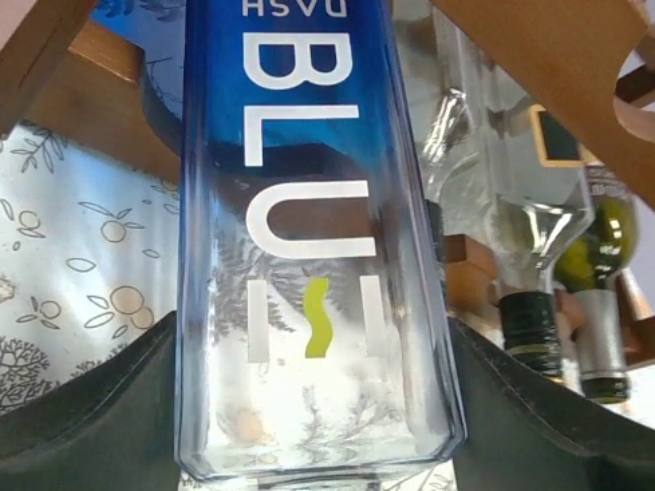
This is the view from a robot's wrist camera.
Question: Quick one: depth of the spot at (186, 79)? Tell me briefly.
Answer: Roughly 15.3 cm.

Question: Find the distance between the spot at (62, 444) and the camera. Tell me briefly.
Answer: Around 7.0 cm.

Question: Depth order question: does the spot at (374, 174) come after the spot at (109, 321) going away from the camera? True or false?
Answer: False

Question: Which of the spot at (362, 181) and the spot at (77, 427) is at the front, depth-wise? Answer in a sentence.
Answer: The spot at (77, 427) is in front.

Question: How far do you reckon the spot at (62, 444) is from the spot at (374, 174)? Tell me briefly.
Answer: Close to 9.2 cm.

